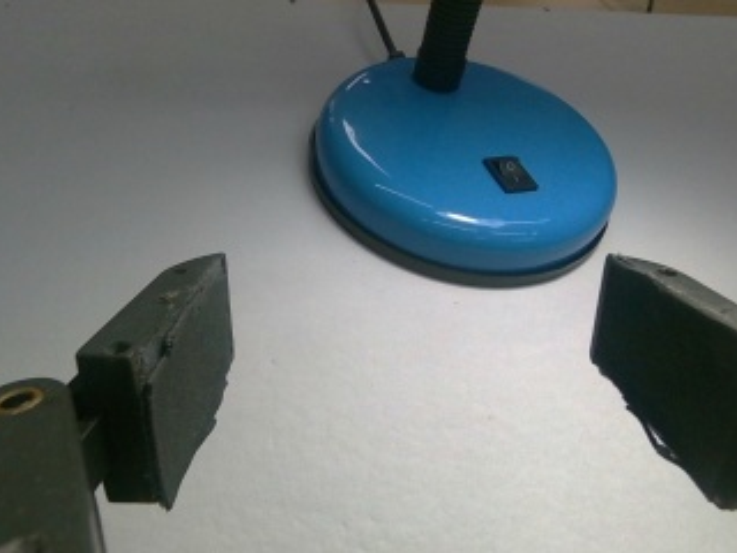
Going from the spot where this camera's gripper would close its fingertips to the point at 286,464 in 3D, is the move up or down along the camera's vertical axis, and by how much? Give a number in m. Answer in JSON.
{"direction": "down", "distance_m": 0.053}

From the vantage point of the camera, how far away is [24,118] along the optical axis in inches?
9.00

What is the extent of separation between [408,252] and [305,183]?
62 mm

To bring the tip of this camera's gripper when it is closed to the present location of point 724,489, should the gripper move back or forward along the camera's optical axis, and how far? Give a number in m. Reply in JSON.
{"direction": "back", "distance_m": 0.043}

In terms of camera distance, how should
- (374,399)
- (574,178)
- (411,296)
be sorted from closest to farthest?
(374,399) → (411,296) → (574,178)

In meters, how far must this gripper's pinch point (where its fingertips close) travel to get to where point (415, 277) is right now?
0.087

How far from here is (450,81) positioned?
9.41 inches

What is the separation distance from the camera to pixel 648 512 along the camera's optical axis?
0.499ft

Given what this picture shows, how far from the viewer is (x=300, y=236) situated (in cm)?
20.5

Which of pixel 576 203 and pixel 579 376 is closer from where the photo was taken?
pixel 579 376

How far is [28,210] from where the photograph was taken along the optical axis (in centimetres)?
19.4

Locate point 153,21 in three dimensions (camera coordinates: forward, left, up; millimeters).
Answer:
(298, 130, 154)

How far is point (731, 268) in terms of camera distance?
22.7 centimetres

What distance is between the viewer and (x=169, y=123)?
23.9 cm

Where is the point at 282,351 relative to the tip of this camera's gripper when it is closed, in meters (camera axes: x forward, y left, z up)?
(0.058, 0.038, -0.023)

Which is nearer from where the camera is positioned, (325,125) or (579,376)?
(579,376)

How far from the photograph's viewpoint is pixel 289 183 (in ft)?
0.734

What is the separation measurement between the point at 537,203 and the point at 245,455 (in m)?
0.142

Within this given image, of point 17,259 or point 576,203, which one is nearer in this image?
point 17,259

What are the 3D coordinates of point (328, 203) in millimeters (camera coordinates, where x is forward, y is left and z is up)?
(213, 17, 31)

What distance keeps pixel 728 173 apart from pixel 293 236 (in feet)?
0.802

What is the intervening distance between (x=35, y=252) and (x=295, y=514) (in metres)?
0.135

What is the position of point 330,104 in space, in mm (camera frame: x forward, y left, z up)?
(225, 17, 77)

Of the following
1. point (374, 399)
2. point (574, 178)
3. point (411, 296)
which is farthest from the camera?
point (574, 178)

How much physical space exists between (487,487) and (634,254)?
5.24 inches

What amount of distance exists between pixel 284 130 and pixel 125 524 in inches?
7.19

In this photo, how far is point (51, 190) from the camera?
0.664 feet
